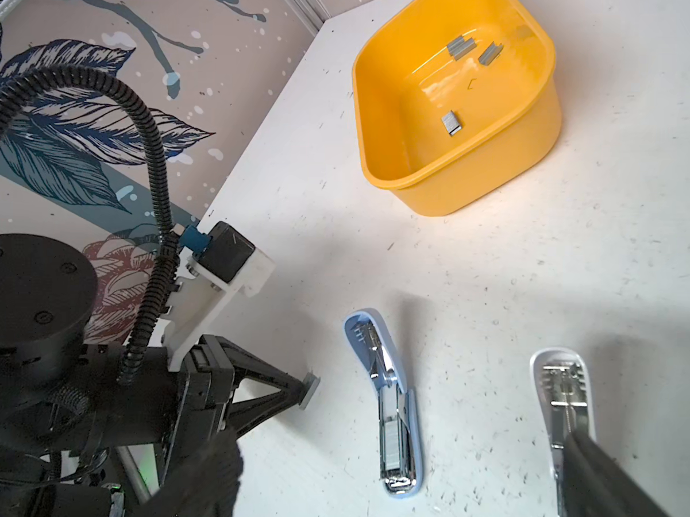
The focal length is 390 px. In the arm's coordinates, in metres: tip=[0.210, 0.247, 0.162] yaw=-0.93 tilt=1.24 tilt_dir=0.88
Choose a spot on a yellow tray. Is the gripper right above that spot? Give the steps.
Yellow tray: at (414, 84)
Where the gripper would land: (568, 510)
Offset right in the picture ≈ -0.063 m
Offset up in the picture ≈ 0.394 m
Picture right, in the arm's axes = (cos(yaw), sin(yaw)) = (cos(-0.93), sin(-0.93)) = (0.598, -0.802)
Picture up, in the arm's axes = (-sin(yaw), cos(yaw)) = (0.802, 0.598)
Move = offset right × picture right + offset up × picture up = -0.063 × (0.598, -0.802) + 0.394 × (0.802, 0.598) = (0.278, 0.286) m
Target = tip + move = (0.210, 0.247) + (0.278, 0.286) = (0.488, 0.533) m
Length of the move = √(0.278² + 0.286²) = 0.399 m
Lined up (within 0.02 m)? 0.399 ≥ 0.02, so no
